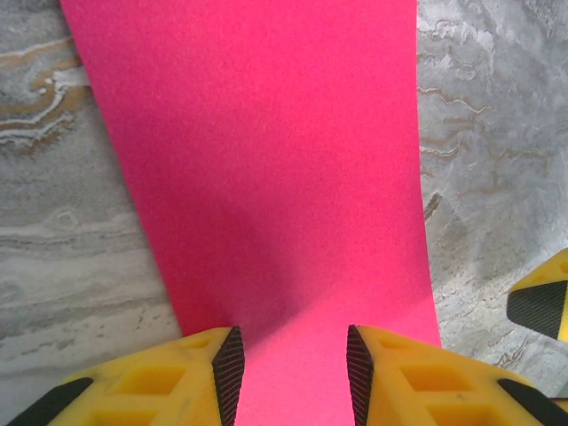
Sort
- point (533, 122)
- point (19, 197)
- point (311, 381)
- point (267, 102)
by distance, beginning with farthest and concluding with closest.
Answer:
1. point (533, 122)
2. point (311, 381)
3. point (267, 102)
4. point (19, 197)

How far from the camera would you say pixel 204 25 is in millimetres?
76

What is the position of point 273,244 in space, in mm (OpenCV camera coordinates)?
(-4, 8, 95)

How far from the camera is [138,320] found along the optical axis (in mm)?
79

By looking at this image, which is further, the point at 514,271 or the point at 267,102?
the point at 514,271

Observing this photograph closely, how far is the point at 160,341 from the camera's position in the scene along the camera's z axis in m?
0.083

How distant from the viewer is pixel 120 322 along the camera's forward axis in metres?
0.077

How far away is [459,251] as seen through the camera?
0.151 metres

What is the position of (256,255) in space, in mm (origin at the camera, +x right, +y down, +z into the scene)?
(-9, 11, 93)

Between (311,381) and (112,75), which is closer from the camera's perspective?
(112,75)

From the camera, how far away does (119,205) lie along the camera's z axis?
7.3cm

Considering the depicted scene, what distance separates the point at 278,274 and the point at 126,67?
0.062 m

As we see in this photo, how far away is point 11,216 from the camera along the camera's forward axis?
63 mm

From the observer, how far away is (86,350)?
0.242 ft

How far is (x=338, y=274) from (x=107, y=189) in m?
0.071

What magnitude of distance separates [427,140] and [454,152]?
1.9cm

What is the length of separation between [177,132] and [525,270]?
0.663ft

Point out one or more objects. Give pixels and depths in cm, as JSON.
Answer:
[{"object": "paper", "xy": [265, 160], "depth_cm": 9.0}]
